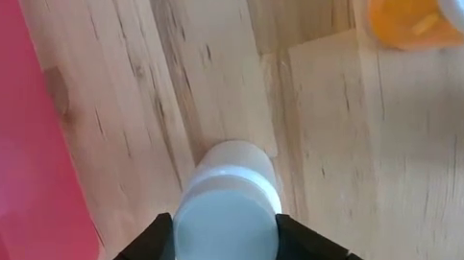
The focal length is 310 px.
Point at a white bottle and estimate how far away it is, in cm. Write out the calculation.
Position in the image: (228, 225)
Opposite edges: (176, 213), (279, 213)
Span in pixels = 279 - 176 = 103 px
Actual span ≈ 3.3 cm
Distance from the camera = focal length × actual span / span in pixels = 310 × 3.3 / 103 = 9.9 cm
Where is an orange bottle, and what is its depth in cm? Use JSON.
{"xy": [409, 23], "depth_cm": 11.8}
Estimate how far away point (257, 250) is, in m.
0.10
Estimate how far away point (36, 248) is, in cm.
13.7
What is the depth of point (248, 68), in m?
0.15
